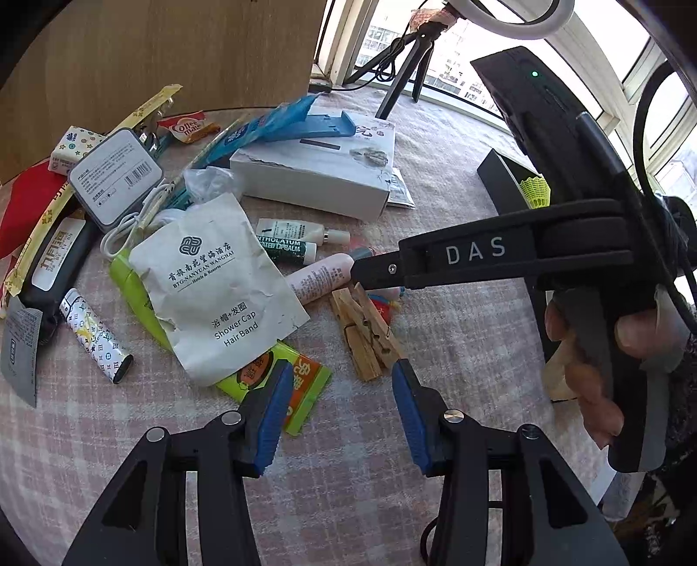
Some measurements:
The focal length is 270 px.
**Say how far the black container at column 501, row 182 is from the clothespins at column 363, row 335. Round it.**
~28 centimeters.

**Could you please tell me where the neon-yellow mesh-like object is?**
It is in the open black box on the right, partly hidden behind the handheld device.

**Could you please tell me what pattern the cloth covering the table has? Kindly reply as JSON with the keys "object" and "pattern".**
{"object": "cloth", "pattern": "checked"}

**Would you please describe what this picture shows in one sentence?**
A cloth-covered surface near a window holds a pile of small household items, with dark gripper jaws in the foreground and a hand holding a black device on the right.

**What's the length of the vector from the yellow shuttlecock at column 535, row 189 to pixel column 279, row 499? Round it.**
~45 centimeters.

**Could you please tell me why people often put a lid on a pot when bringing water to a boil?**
A lid traps heat and steam, so the water boils sooner.

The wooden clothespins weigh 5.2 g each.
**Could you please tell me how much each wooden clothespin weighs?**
5.2 g each

